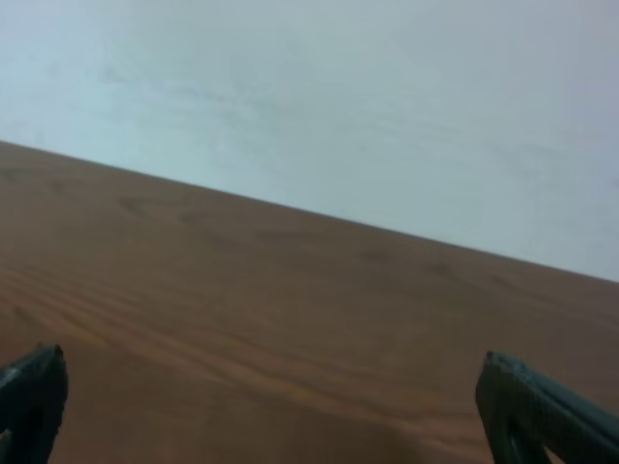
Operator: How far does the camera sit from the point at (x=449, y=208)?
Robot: The point at (x=449, y=208) sits about 58.6 centimetres away.
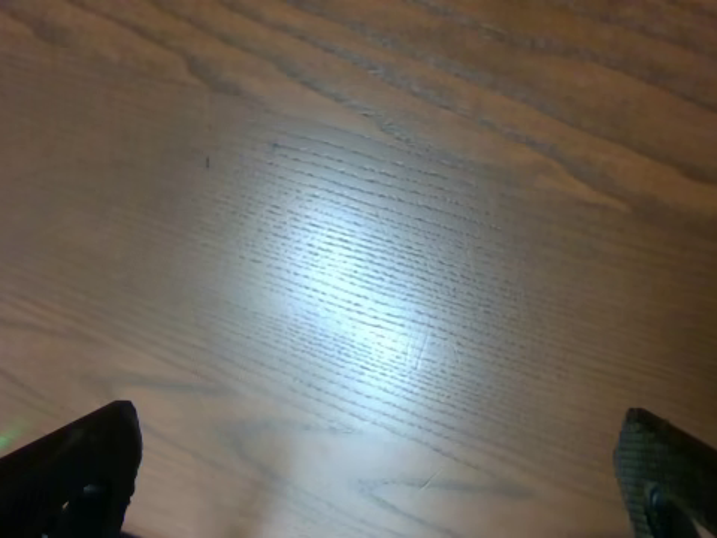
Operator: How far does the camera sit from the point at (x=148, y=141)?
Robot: The point at (x=148, y=141) sits about 24.8 centimetres away.
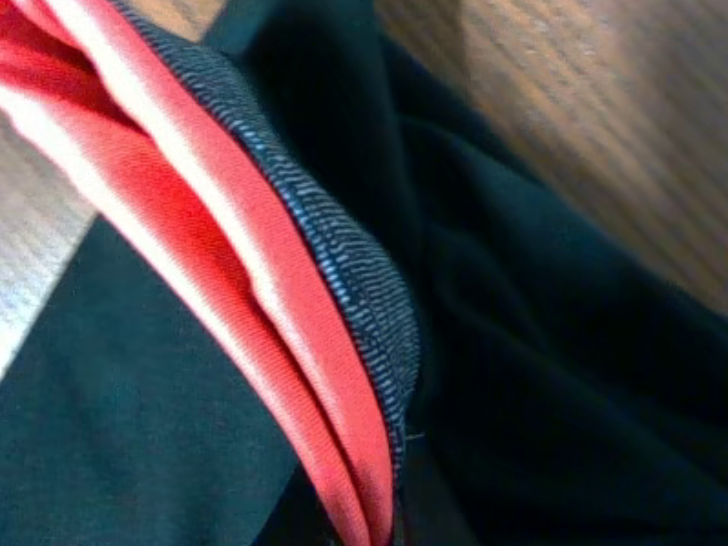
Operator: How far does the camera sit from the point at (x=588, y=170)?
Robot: The point at (x=588, y=170) sits about 15.9 centimetres away.
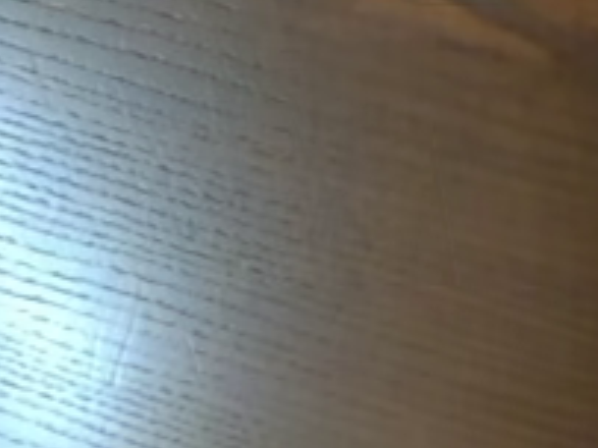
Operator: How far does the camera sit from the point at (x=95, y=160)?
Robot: The point at (x=95, y=160) sits about 23.0 centimetres away.
